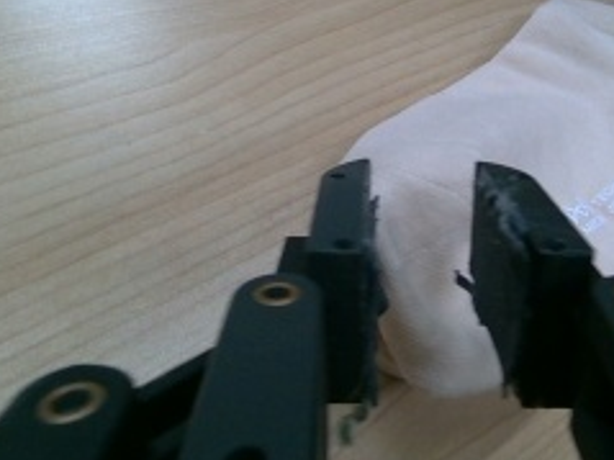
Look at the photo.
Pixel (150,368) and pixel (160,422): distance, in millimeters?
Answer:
Straight-line distance, pixel (150,368) to pixel (160,422): 54 millimeters.
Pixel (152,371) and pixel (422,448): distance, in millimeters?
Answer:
Straight-line distance, pixel (152,371) to pixel (422,448): 58 millimeters.
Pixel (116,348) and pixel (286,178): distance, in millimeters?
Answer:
Straight-line distance, pixel (116,348) to pixel (286,178): 60 millimeters.
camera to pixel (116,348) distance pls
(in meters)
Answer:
Pixel (116,348) sits 0.122 meters from the camera.
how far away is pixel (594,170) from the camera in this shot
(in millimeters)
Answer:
Relative to the camera, pixel (594,170) sits at a depth of 162 millimeters.
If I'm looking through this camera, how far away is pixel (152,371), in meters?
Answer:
The depth of pixel (152,371) is 0.120 meters.
